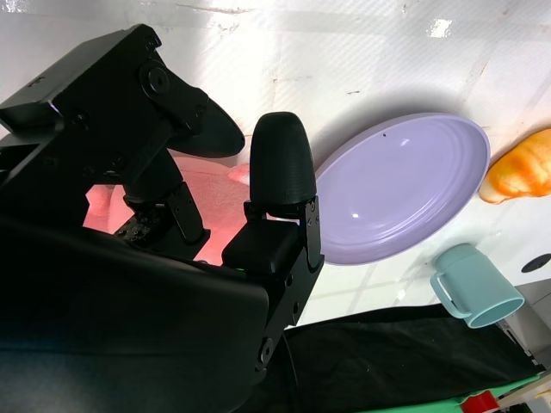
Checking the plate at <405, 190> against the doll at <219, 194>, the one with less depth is the doll.
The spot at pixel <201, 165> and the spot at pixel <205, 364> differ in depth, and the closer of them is the spot at pixel <205, 364>.
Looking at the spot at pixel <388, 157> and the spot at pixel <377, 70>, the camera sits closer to the spot at pixel <377, 70>.
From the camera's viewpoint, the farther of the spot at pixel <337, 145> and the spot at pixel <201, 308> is the spot at pixel <337, 145>.
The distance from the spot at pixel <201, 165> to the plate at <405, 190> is 209 millimeters.
